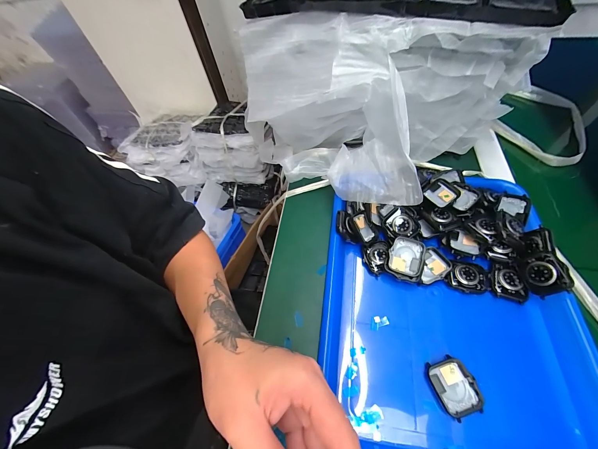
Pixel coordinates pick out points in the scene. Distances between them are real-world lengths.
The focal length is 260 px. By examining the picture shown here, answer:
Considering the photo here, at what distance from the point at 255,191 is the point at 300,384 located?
99.8 cm

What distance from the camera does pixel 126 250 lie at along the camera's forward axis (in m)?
0.24

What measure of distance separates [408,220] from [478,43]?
7.75 inches

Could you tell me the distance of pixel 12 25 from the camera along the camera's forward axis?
123.4 cm

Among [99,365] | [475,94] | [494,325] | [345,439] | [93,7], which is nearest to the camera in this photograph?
[345,439]

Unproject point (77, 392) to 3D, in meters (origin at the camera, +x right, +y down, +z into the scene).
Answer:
(-0.177, 0.134, 0.204)

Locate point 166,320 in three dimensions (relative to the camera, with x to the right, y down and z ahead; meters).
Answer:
(-0.151, 0.109, 0.291)

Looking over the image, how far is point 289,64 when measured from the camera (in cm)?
33.0

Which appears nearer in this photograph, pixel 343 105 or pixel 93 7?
pixel 343 105

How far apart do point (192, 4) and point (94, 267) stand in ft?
3.98

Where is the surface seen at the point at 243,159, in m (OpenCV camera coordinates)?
(-0.216, -0.251, 0.991)

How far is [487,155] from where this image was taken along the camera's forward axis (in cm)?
39.8

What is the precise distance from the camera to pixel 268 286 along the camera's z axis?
336mm

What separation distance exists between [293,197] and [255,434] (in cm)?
30.4

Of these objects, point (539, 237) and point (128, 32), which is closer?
point (539, 237)

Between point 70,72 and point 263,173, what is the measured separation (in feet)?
3.84

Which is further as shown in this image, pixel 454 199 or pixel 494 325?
pixel 454 199

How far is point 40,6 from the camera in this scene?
119.7 centimetres

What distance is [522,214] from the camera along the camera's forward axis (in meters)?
0.32

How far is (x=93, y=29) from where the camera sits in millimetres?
1022

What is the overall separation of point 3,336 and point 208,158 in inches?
36.49

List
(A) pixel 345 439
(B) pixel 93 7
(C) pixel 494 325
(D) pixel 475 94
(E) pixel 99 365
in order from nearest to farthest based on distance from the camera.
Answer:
(A) pixel 345 439, (E) pixel 99 365, (C) pixel 494 325, (D) pixel 475 94, (B) pixel 93 7

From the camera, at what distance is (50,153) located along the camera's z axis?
0.19 m
